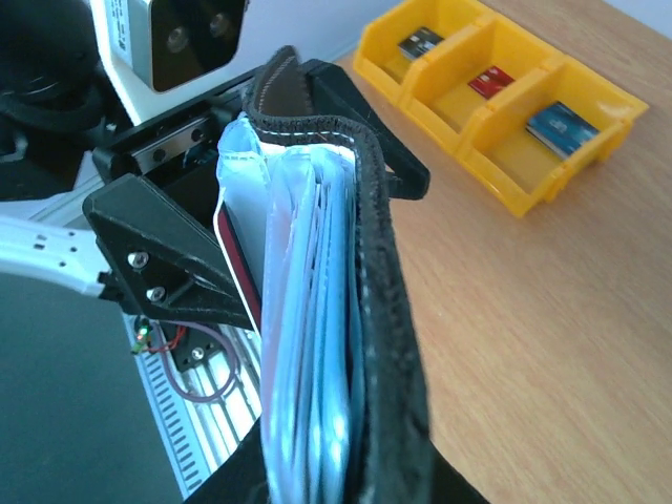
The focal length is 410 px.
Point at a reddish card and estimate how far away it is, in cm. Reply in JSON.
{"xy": [494, 79], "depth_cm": 61.3}
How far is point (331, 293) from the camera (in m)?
0.064
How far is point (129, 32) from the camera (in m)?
0.138
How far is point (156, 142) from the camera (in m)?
0.171
